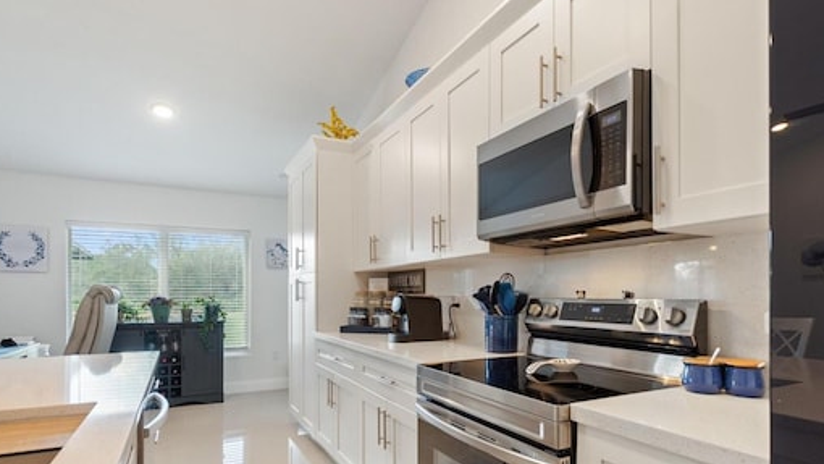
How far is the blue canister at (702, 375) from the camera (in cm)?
119.1
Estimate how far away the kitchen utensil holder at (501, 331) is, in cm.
205.5
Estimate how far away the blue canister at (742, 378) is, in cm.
115.0
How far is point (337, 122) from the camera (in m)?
3.500
